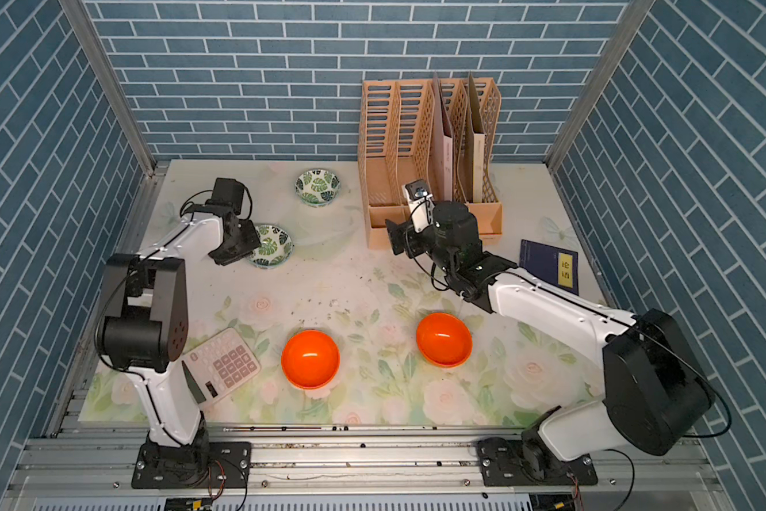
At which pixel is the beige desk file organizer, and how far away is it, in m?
(413, 132), 1.167 m
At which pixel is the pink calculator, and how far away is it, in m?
(216, 365), 0.847 m
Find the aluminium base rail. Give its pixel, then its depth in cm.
(79, 469), 76.8 cm
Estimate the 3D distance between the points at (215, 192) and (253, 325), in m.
0.320
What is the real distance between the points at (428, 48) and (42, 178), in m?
0.856
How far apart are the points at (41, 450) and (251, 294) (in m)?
0.468
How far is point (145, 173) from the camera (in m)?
1.264
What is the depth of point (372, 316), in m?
0.939
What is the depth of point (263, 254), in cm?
102.3
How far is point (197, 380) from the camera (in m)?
0.817
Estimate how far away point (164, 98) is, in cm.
109.6
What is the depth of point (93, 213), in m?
0.994
